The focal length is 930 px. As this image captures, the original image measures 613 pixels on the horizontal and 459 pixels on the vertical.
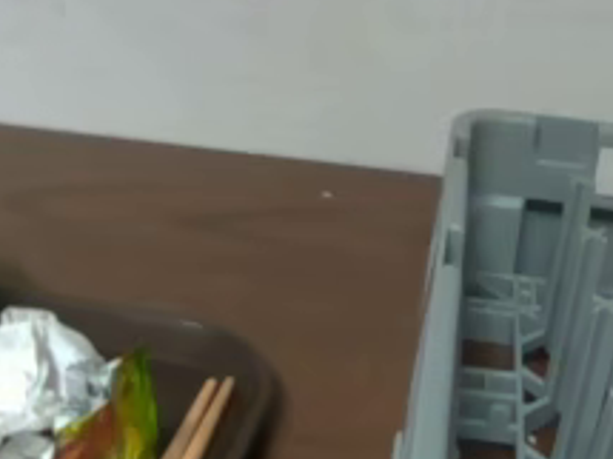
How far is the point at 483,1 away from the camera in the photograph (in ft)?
1.841

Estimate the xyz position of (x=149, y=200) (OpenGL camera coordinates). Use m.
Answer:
(-0.089, 0.016, -0.559)

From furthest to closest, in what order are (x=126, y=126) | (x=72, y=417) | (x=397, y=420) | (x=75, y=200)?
(x=126, y=126), (x=75, y=200), (x=397, y=420), (x=72, y=417)

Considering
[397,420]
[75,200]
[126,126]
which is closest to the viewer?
[397,420]

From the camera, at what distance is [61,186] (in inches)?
22.39

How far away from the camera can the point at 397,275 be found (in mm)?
494

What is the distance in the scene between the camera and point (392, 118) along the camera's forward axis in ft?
1.977

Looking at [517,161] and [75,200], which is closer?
[517,161]

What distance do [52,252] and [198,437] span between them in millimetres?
179

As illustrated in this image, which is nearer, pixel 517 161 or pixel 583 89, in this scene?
pixel 517 161

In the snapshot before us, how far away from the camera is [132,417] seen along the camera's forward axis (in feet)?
1.069

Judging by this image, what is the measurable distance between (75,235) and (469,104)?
25.2cm

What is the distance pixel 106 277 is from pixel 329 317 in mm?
115

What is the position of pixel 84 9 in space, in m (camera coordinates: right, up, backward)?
(-0.135, 0.135, -0.607)

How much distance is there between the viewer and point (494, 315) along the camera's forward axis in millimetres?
440

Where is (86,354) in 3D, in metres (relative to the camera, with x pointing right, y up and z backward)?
(-0.084, -0.050, -0.373)

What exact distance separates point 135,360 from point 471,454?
132mm

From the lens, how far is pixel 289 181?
594mm

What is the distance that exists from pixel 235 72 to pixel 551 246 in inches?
10.04

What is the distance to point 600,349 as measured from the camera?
0.297 metres

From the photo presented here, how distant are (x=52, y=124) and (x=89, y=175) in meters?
0.078

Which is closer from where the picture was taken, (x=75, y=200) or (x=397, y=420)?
(x=397, y=420)

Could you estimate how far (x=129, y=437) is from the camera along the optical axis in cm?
32.5
